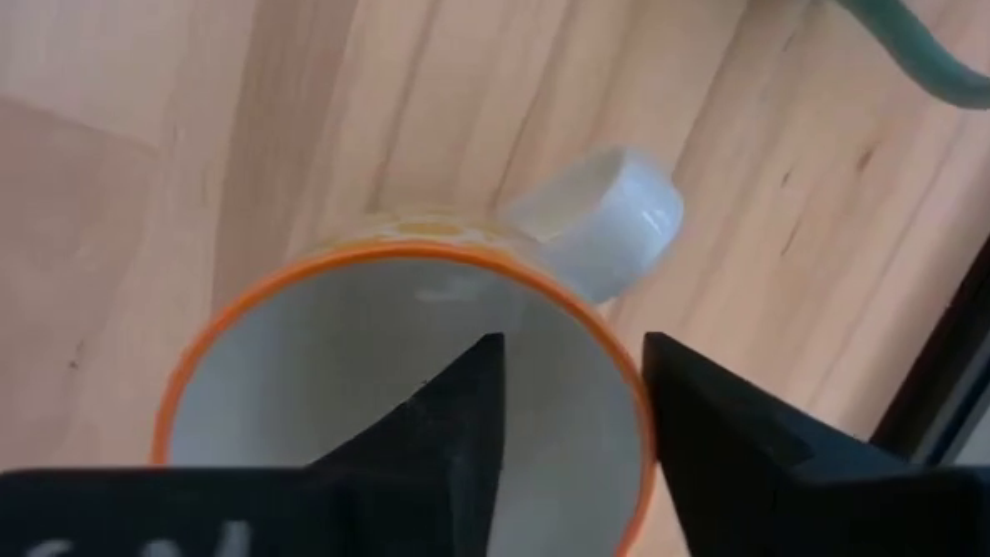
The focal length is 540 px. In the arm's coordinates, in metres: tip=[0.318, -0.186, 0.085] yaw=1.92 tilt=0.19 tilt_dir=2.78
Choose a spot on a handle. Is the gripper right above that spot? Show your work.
Handle: at (950, 80)
Going straight down, the gripper lands at: (578, 350)
Offset right in the picture ≈ 0.095 m
Offset up in the picture ≈ 0.056 m
Picture right, in the arm's axes = (cos(yaw), sin(yaw)) = (cos(1.92), sin(1.92)) = (-0.342, 0.940)
Picture up, in the arm's axes = (-sin(yaw), cos(yaw)) = (-0.940, -0.342)
Move = offset right × picture right + offset up × picture up = 0.095 × (-0.342, 0.940) + 0.056 × (-0.940, -0.342) = (-0.085, 0.070) m
Target = tip + move = (0.318, -0.186) + (-0.085, 0.070) = (0.233, -0.116) m
Length of the move = √((-0.085)² + 0.070²) = 0.110 m
Lined up (within 0.02 m)? 0.110 ≥ 0.02, so no
